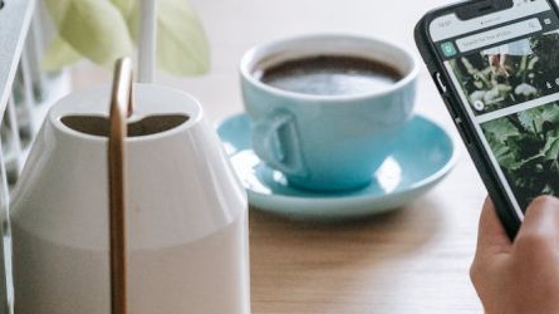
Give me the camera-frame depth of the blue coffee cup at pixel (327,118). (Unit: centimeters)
118.8 centimeters.
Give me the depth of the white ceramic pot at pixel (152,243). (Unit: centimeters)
101.5 centimeters.
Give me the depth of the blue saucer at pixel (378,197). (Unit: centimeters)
121.1 centimeters.
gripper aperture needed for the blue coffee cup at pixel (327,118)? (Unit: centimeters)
10.2 centimeters.
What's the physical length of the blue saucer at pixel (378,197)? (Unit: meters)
0.139 meters.
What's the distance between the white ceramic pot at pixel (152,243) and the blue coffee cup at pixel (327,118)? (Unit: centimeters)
21.1 centimeters.
